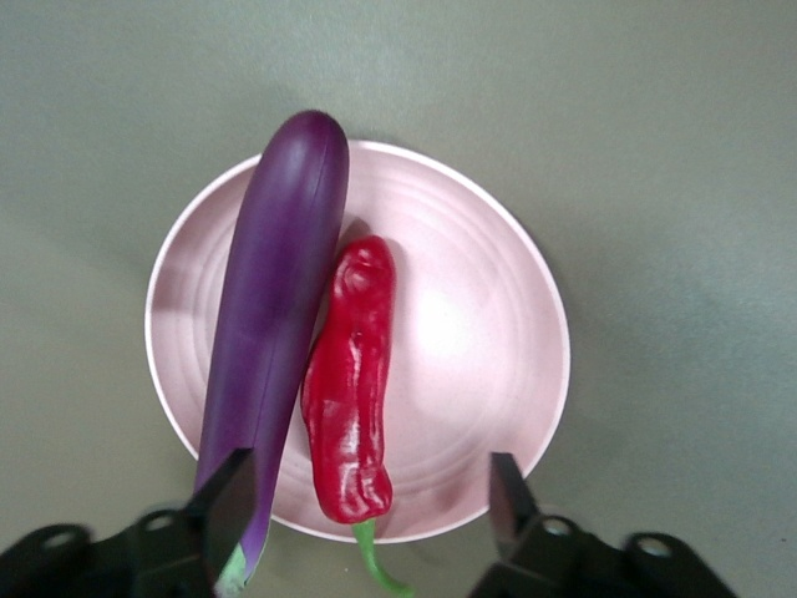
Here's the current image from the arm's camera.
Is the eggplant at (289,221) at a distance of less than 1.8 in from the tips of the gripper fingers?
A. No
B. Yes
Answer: A
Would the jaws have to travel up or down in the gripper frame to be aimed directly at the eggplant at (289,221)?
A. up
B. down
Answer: A
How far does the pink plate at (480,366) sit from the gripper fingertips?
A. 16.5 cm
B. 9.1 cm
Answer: B
